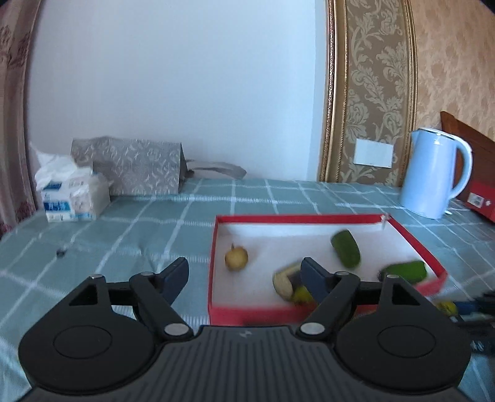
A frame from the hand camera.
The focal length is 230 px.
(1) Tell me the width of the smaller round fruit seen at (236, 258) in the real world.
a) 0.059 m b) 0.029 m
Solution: b) 0.029 m
